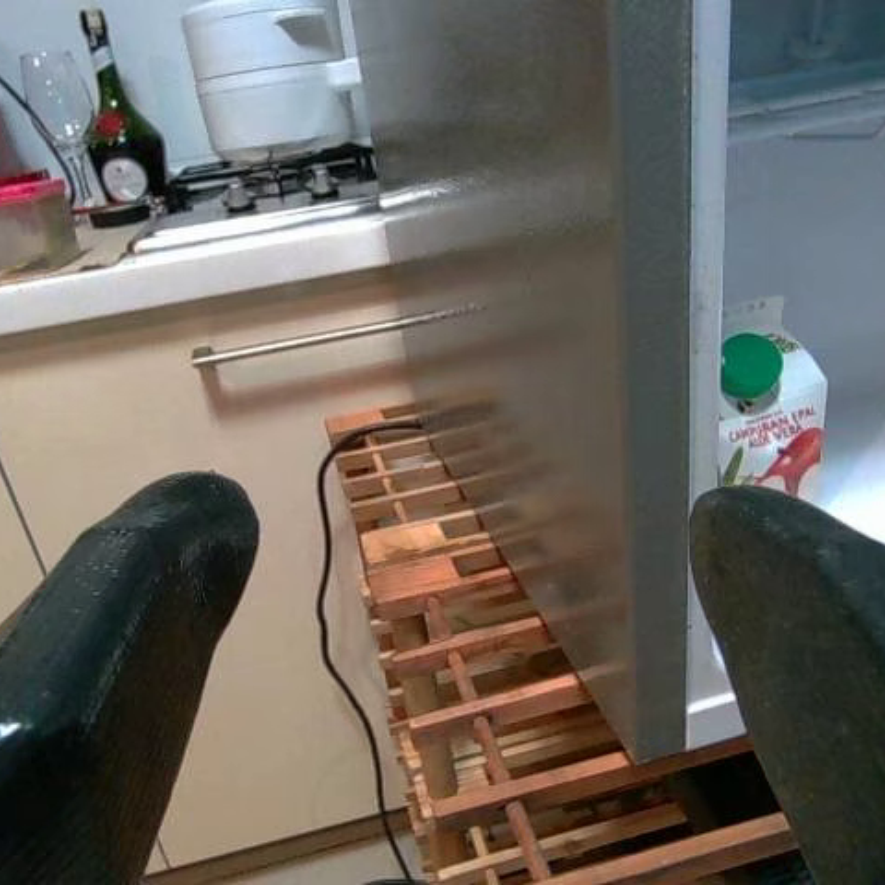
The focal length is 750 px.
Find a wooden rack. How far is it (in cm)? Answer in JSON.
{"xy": [524, 788], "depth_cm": 31.3}
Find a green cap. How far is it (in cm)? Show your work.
Position in the image: (751, 358)
Opposite edges: (752, 334), (752, 399)
Apparent span = 399 - 334 = 65 px
Real span: about 2.9 cm
Distance from the camera = focal length * real span / apparent span = 750 * 2.9 / 65 = 33.5 cm
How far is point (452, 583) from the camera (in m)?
0.447
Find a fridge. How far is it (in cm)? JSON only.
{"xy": [611, 174], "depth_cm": 20.9}
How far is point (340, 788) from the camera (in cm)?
89.3
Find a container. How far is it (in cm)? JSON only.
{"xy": [21, 222], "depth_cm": 62.0}
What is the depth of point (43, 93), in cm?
93.2
